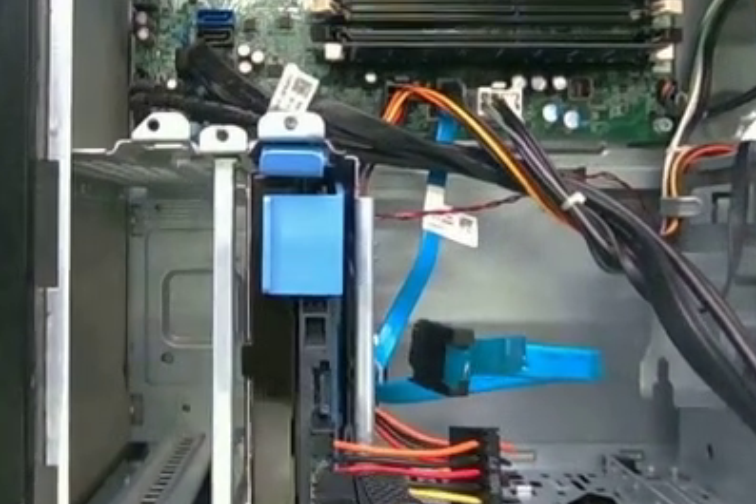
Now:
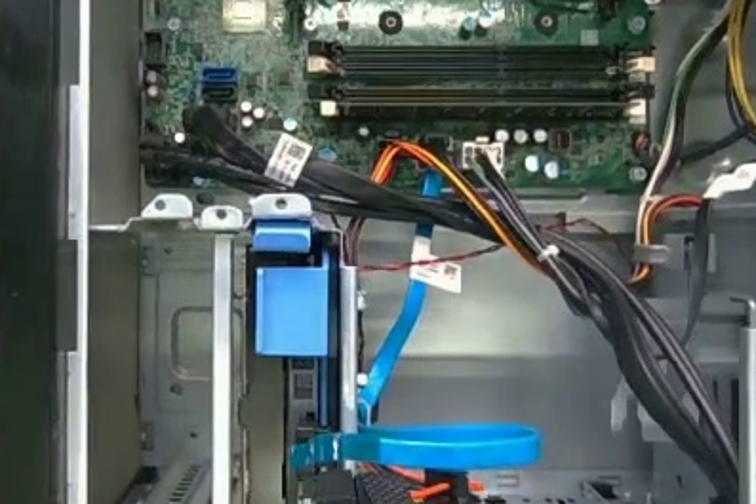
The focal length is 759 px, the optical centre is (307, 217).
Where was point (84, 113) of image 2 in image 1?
[67, 20]
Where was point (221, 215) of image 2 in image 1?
[222, 137]
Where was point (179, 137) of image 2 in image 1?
[172, 84]
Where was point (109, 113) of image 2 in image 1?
[95, 47]
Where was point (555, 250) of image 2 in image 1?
[580, 198]
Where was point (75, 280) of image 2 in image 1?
[56, 207]
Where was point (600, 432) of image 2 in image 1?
[625, 401]
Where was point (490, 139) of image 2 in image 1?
[506, 85]
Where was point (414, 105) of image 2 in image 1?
[425, 46]
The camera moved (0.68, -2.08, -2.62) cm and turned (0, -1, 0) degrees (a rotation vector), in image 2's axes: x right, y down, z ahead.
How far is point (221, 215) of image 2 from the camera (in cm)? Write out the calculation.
Same point in image 1: (222, 137)
Lens distortion: small
With the camera's turn undone = (222, 137) rotated by (0, 1, 0) degrees = (235, 137)
Parallax in y = 137 − 215 = -78 px
Pixels from centre = 137 − 217 = -80 px
Depth = (focal length × move down − pixels from centre × move ahead) ÷ parallax = (759 × (-2.08) − (-80) × (-2.62)) ÷ (-78) = (-1578.72 − 209.6) ÷ (-78) = -1788.32 ÷ (-78) = 22.9 cm
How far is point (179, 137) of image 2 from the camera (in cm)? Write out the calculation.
Same point in image 1: (172, 84)
Lens distortion: small
With the camera's turn undone = (172, 84) rotated by (0, 1, 0) degrees = (186, 84)
Parallax in y = 84 − 137 = -53 px
Pixels from centre = 84 − 217 = -133 px
Depth = (focal length × move down − pixels from centre × move ahead) ÷ parallax = (759 × (-2.08) − (-133) × (-2.62)) ÷ (-53) = (-1578.72 − 348.46) ÷ (-53) = -1927.18 ÷ (-53) = 36.4 cm
